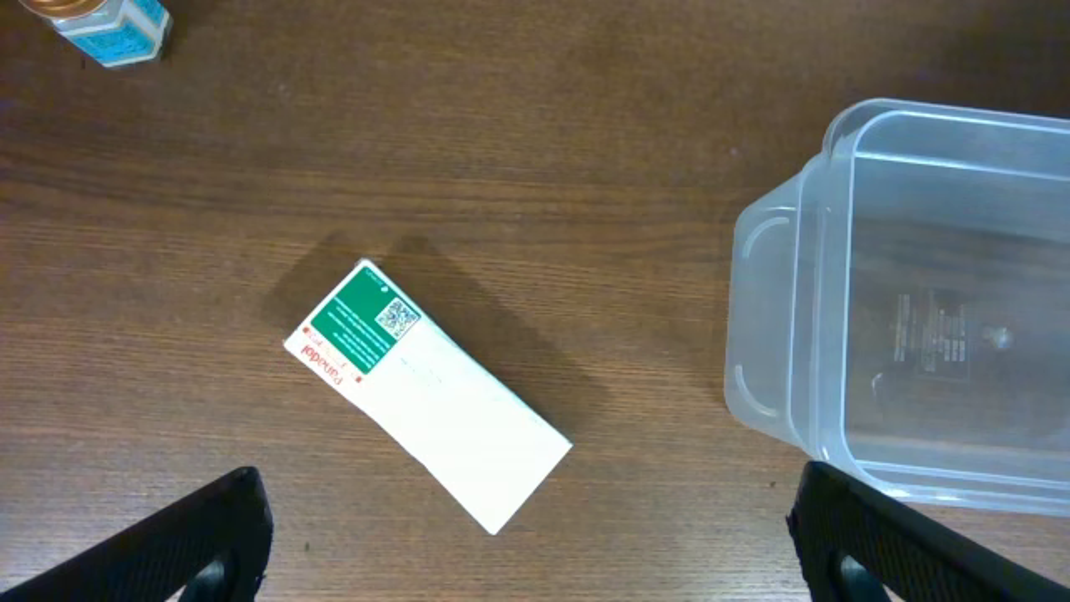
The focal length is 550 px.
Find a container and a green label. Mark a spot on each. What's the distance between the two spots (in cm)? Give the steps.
Container: at (117, 27), depth ≈ 23.2 cm
Green label: at (365, 318), depth ≈ 22.9 cm
Gap in the image plane ≈ 16.6 cm
Depth gap = 23.2 - 22.9 = 0.3 cm
Total distance = √(gap in the image plane² + depth gap²) = √(16.6² + 0.3²) = 16.6 cm
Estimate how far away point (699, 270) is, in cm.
27.4
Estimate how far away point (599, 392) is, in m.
0.265
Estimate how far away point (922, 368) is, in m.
0.278
